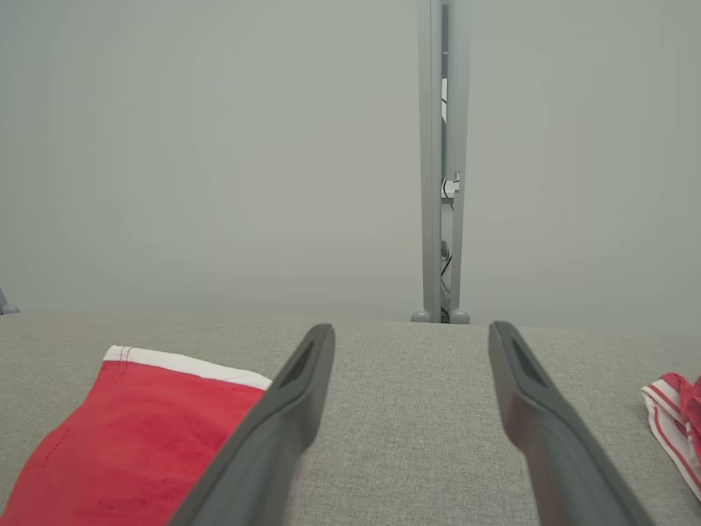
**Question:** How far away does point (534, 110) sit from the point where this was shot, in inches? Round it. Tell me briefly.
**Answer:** Roughly 23 inches from the viewpoint.

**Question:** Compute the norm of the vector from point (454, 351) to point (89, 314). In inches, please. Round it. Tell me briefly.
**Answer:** Roughly 20 inches in a straight line.

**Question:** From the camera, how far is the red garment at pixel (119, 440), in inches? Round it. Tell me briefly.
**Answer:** I'd say 9 inches.

